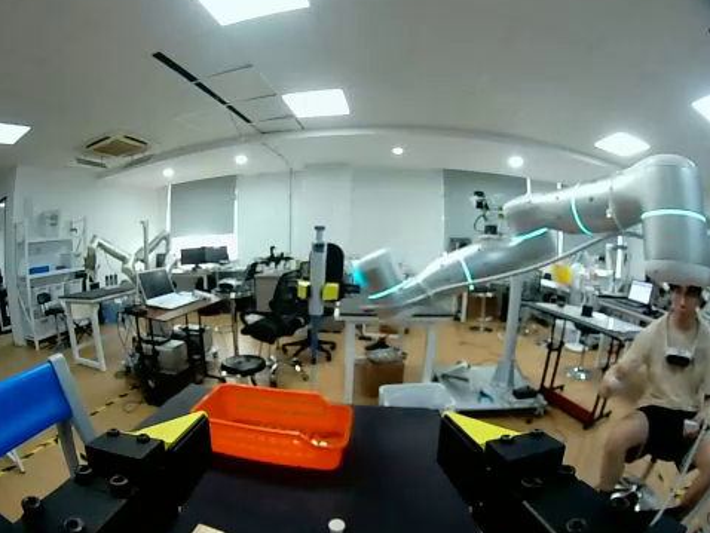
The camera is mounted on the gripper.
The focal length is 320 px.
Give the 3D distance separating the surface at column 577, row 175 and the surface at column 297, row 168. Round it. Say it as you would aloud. Four hundred eighty-nine centimetres.
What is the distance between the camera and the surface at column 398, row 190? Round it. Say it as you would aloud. Five hundred thirty centimetres.
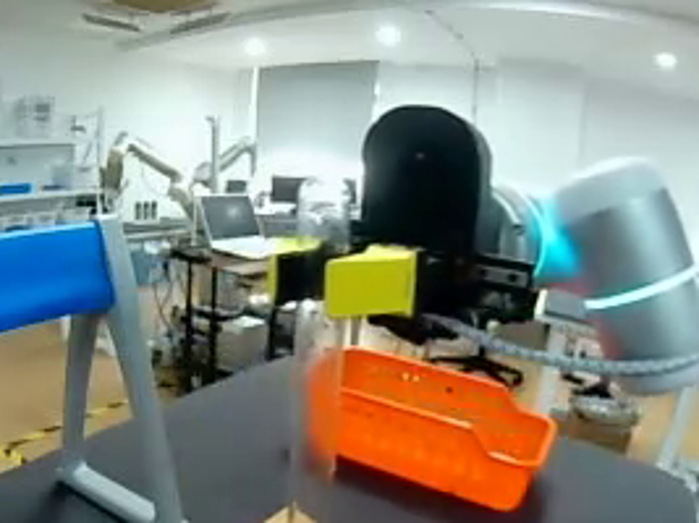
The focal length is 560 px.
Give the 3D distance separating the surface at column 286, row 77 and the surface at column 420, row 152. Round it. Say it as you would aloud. Six hundred forty-two centimetres.
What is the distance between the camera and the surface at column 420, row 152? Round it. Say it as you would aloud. Thirty centimetres.
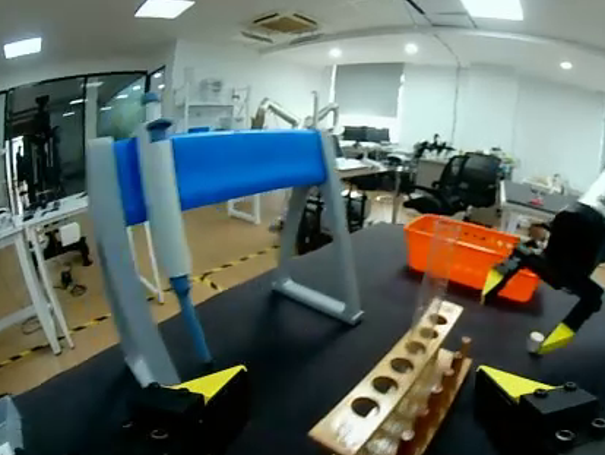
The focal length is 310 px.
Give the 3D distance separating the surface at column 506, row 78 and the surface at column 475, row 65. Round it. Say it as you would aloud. Fifty-eight centimetres.
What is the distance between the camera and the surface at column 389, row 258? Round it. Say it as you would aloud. Sixty-six centimetres.
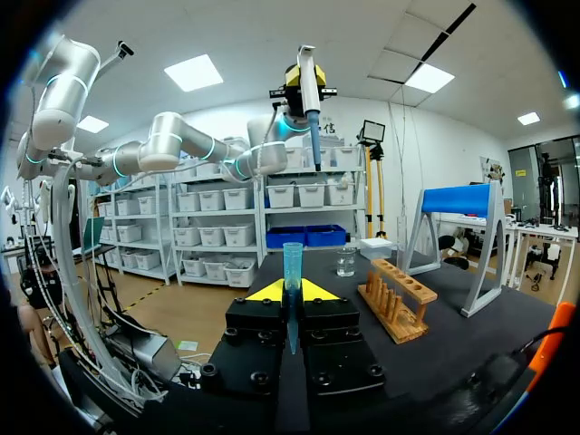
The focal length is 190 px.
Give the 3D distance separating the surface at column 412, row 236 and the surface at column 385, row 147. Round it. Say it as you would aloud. Two hundred fifty centimetres.
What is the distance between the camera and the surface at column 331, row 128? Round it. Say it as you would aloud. Two hundred fifty-three centimetres.
